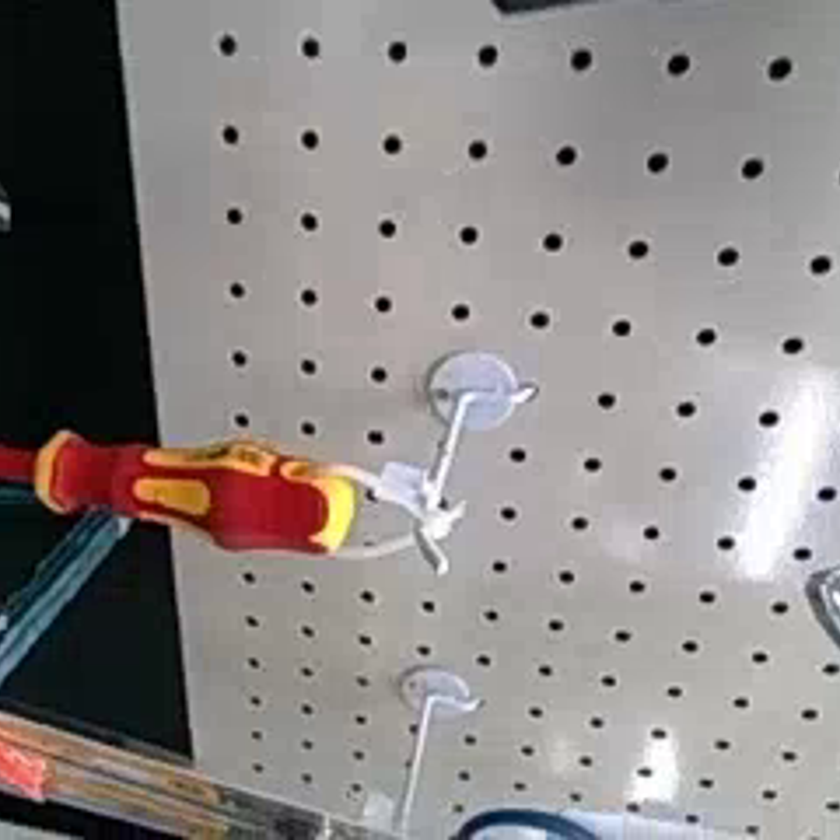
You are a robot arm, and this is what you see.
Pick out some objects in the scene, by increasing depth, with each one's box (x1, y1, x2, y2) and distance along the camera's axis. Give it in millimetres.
white pegboard hook: [332, 354, 539, 574]; 293 mm
white pegboard hook: [392, 668, 483, 836]; 375 mm

